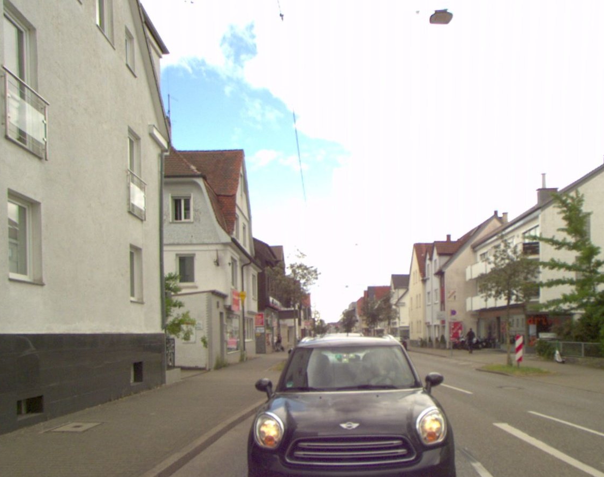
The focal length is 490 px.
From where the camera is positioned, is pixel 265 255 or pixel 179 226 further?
pixel 265 255

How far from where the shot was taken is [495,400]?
445 inches

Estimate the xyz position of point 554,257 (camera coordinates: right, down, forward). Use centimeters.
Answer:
(1573, 116, 2950)

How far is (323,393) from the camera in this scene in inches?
219

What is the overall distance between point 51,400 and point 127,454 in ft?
9.08

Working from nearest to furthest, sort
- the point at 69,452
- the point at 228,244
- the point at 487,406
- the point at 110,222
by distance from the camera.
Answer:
the point at 69,452 < the point at 487,406 < the point at 110,222 < the point at 228,244

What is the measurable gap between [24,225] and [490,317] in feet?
123

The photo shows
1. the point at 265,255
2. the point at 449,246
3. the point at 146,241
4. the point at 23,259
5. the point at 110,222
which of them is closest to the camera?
the point at 23,259

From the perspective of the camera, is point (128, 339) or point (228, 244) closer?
point (128, 339)

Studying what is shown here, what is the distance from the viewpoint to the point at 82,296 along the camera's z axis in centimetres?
996

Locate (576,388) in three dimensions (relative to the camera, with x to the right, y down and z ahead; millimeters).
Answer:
(8301, 4424, 13487)

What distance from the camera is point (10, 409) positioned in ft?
24.2

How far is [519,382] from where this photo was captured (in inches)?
615

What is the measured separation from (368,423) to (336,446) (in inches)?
17.1

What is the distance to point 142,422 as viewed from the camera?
882cm

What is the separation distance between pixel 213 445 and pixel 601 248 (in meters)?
24.9

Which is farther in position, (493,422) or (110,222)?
(110,222)

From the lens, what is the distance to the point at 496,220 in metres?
44.5

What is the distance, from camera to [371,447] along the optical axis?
3.33 metres

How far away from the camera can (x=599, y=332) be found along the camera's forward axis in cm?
1829

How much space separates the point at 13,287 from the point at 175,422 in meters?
3.46

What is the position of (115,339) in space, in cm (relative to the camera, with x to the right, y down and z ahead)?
(-420, 234, 1121)

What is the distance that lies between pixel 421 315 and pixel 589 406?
149 ft
